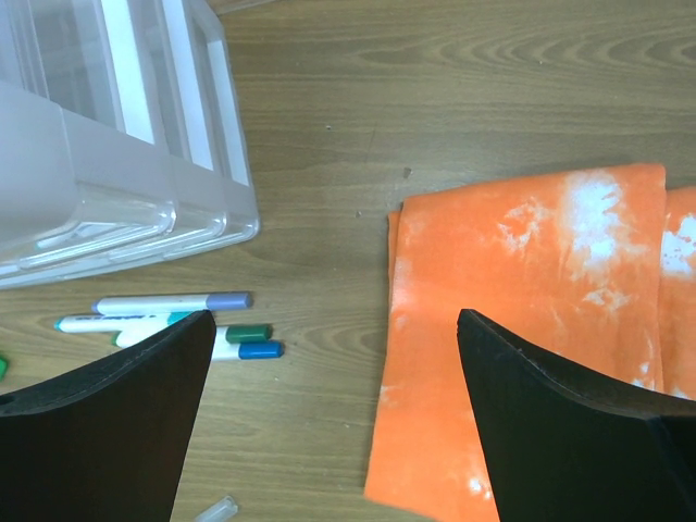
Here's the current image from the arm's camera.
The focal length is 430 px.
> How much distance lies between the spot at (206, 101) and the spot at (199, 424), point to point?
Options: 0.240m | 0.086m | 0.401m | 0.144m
0.240m
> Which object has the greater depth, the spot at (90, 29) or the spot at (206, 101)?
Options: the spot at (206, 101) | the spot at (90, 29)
the spot at (206, 101)
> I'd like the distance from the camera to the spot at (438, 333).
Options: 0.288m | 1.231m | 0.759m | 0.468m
0.288m
